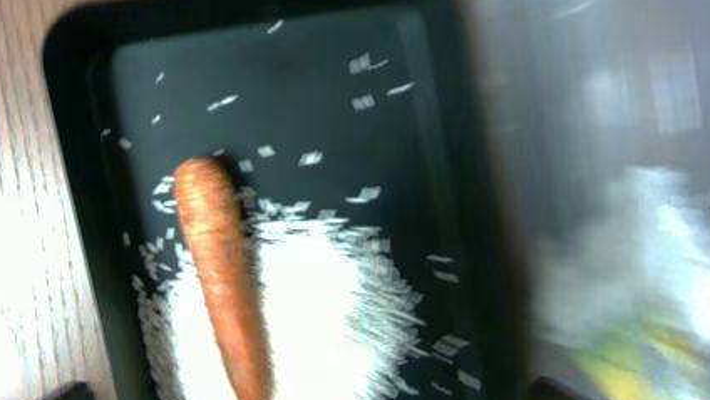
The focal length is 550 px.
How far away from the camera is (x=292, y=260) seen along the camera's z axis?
0.917ft

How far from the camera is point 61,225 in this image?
25.5 centimetres

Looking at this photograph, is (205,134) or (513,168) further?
(513,168)

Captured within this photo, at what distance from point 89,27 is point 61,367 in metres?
0.17

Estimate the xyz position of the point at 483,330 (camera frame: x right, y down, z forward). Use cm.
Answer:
(6.9, 7.1, 30.2)

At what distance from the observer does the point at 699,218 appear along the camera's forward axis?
1.084 feet

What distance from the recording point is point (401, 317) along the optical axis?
29.6 cm

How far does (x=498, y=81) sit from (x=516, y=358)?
0.493 feet

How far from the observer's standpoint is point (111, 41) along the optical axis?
0.818 feet

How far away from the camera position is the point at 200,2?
24.3 cm

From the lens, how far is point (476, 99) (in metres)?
0.28

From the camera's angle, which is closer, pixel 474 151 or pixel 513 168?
pixel 474 151

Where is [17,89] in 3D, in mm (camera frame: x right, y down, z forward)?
(-162, -53, 247)

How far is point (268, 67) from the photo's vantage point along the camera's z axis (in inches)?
10.76

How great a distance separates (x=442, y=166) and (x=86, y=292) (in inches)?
7.68

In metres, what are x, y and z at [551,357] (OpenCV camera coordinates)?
(0.109, 0.088, 0.313)

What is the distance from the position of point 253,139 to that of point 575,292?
192 millimetres

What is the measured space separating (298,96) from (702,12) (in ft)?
0.73

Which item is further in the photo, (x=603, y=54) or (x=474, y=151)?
(x=603, y=54)

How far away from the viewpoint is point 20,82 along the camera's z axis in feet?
0.81

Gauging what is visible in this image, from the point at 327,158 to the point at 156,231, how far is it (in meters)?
0.09
